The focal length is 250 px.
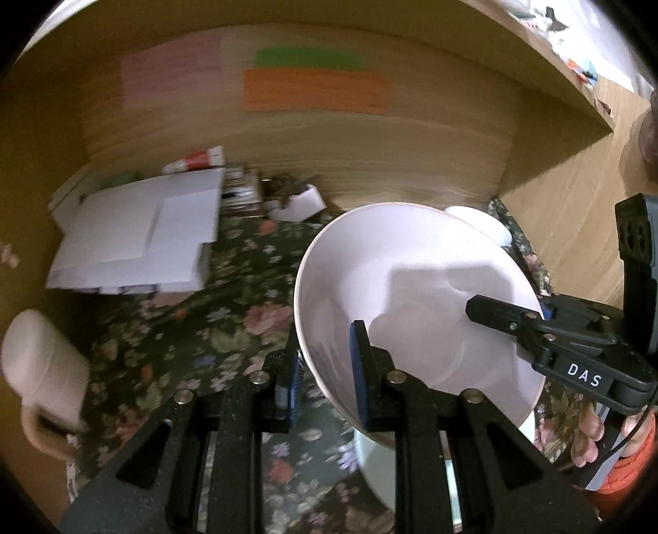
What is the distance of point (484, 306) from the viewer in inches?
5.46

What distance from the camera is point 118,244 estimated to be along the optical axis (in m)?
0.172

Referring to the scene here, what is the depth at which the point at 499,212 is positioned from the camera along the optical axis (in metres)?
0.459

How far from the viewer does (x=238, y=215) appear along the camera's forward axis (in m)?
0.249

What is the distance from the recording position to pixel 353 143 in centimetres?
34.6

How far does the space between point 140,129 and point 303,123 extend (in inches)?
9.28

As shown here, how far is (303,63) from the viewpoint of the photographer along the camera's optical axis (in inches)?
9.74

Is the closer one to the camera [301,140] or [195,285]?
[195,285]

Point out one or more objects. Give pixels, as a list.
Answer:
- beige mug [41, 386]

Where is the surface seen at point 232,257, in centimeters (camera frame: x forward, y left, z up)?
(25.9, 10.4, 0.8)

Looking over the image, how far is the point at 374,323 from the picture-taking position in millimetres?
152

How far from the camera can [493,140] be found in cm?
37.9

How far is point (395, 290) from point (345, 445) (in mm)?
145

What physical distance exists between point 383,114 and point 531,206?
1.151 feet

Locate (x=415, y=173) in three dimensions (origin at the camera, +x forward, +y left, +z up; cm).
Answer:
(40.6, -15.2, 16.0)

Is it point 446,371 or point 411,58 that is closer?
point 446,371

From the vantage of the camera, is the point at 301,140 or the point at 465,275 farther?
the point at 301,140

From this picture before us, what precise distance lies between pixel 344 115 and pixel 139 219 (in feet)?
0.957
